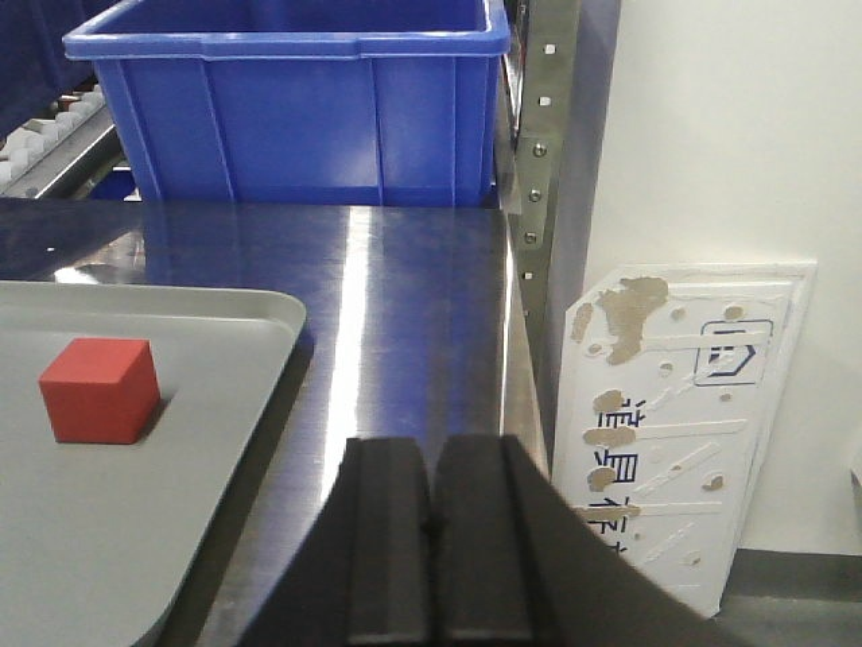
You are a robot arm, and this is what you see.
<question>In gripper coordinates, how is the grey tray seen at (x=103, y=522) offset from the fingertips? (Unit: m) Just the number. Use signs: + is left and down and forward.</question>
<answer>[0.134, 0.114, 0.129]</answer>
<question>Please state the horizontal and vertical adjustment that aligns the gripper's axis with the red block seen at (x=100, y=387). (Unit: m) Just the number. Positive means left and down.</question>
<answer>[0.146, 0.072]</answer>
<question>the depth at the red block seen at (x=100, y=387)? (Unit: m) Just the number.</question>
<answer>0.302</answer>
